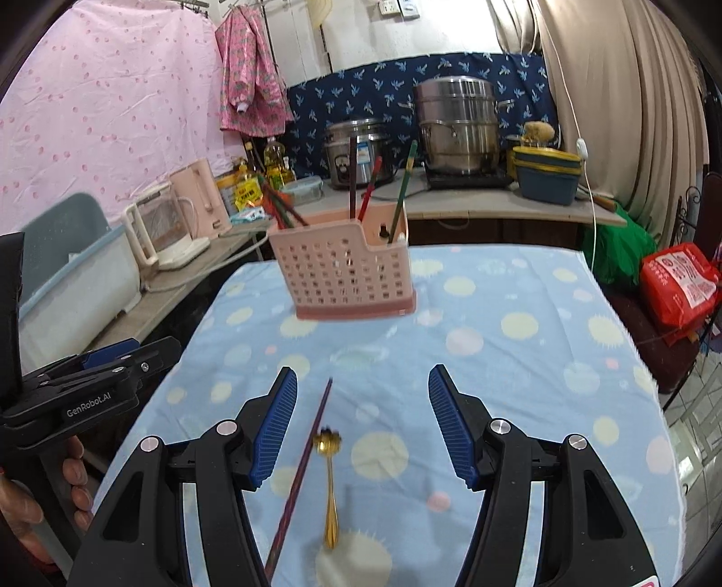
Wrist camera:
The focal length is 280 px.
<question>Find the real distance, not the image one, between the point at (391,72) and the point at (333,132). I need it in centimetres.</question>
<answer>41.3 cm</answer>
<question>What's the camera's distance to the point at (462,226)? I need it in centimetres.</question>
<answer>73.5 cm</answer>
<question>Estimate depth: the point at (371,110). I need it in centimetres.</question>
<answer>99.0 cm</answer>
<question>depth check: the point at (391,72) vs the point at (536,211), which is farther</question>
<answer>the point at (391,72)</answer>
